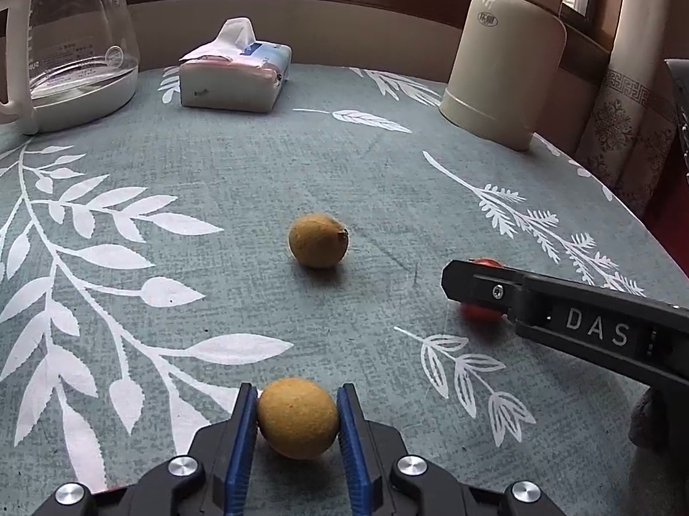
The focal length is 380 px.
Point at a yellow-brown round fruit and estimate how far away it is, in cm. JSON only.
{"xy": [297, 418], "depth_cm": 10.7}
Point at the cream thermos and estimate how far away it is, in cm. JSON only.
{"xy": [507, 48], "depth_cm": 29.0}
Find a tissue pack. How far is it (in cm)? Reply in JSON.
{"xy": [235, 72], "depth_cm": 29.5}
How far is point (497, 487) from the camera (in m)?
0.119
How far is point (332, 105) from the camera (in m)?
0.351
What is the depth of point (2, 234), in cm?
17.9
